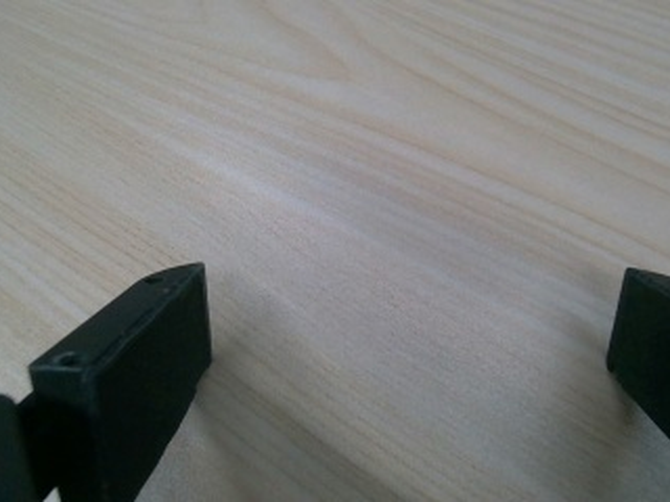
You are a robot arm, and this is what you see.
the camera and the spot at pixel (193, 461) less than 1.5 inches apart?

no

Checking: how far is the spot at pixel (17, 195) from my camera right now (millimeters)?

127 millimeters

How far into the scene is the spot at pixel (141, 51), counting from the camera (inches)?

6 inches

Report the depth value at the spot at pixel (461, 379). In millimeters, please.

97 millimeters

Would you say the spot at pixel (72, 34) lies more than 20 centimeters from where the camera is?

no

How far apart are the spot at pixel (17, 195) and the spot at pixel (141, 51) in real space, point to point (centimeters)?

6 centimeters

